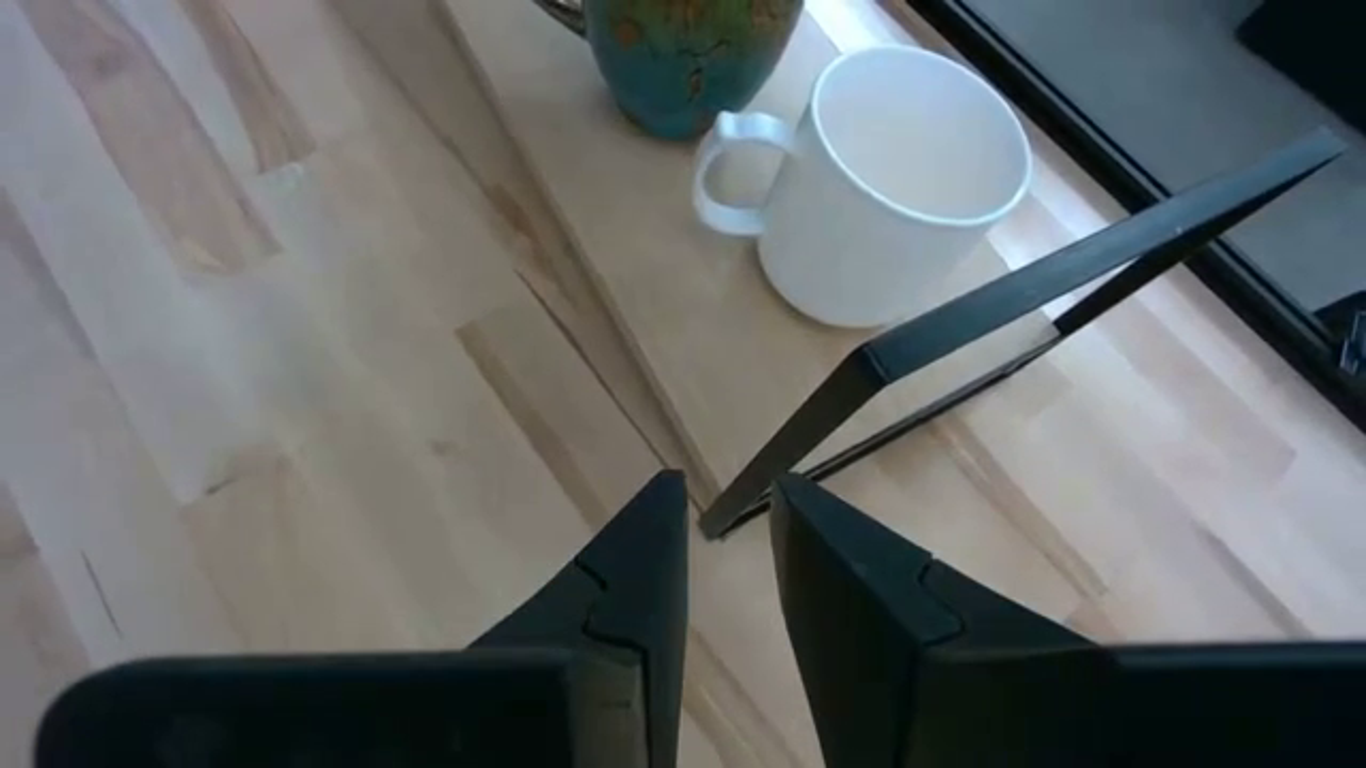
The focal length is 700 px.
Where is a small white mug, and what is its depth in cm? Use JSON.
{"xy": [903, 173], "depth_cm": 29.7}
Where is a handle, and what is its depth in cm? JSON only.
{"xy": [752, 126], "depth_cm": 25.2}
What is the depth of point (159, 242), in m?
0.326
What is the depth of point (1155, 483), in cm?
37.1
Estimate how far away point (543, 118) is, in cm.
33.9
